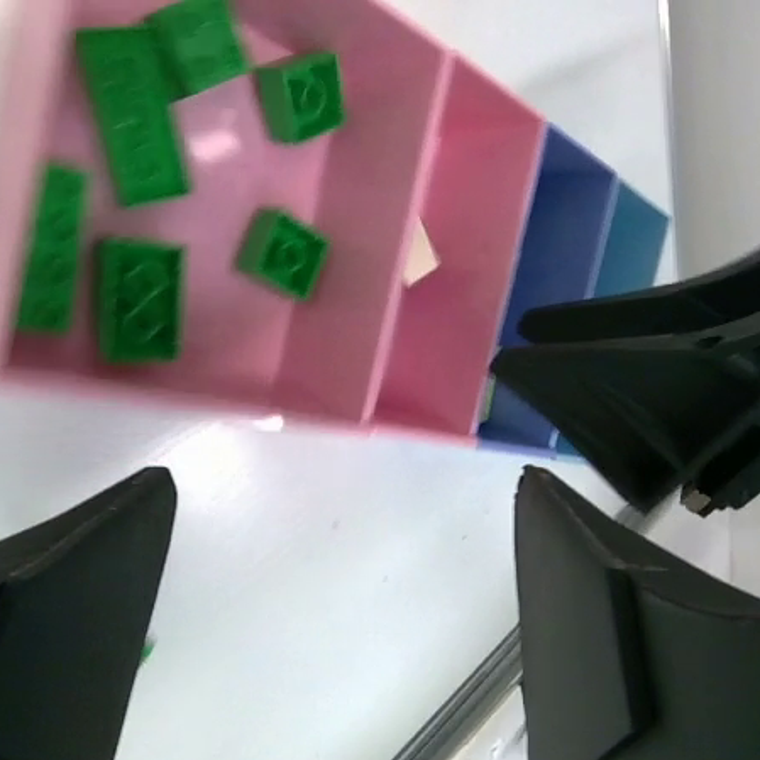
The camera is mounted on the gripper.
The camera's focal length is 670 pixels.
- If a laser dot intended for the green brick seen at (119, 58) fell on the dark green lego seen at (285, 253), would the dot be off to the left or right of where it should be?
- Right
- If the items were listed from top to bottom as they appear in the image, would the green brick seen at (119, 58) come before the dark green lego seen at (285, 253)?
- Yes
- Interpolating halfway from the green brick seen at (119, 58) toward the dark green lego seen at (285, 253), is the new point to the left or right of where you started?
- Right
- Discarding the one that sits lower in the picture, which of the dark green lego seen at (285, 253) or the green brick seen at (119, 58) is kept?
- The green brick
